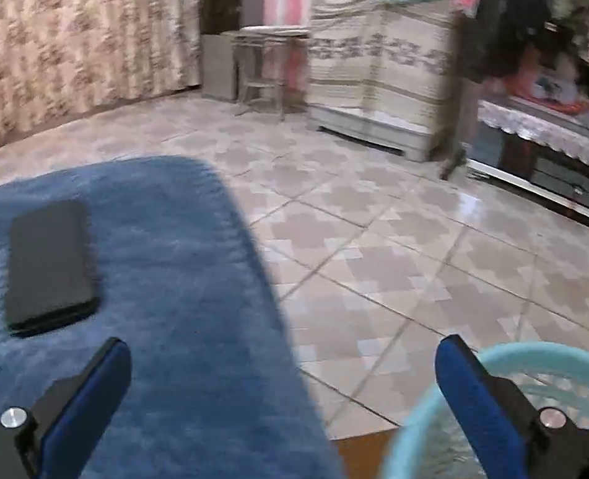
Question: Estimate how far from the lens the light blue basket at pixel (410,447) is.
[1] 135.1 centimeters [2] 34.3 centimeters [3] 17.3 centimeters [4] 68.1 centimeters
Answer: 3

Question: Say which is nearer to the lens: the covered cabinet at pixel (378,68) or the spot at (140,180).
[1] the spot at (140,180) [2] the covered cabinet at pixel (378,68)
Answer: 1

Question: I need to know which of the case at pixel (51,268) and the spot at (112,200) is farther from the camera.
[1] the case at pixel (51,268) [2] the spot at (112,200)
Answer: 2

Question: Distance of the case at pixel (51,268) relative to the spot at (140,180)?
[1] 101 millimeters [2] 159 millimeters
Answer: 2

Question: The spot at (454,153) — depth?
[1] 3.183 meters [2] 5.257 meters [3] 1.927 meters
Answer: 3

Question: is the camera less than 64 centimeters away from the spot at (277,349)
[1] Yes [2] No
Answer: 1

